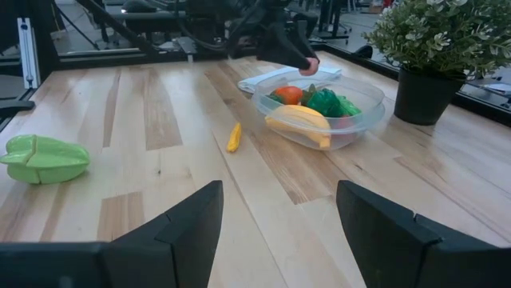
Would packing the pepper seen at (323, 102) away shrink the tally of items left of the gripper in the camera's view? no
Holding the gripper still, which way must the pepper seen at (323, 102) be shifted, right or left as the camera sees it, to end up at the gripper? left
If the camera image were mistakenly flipped horizontally, would the banana appear to the left or right of the gripper? left
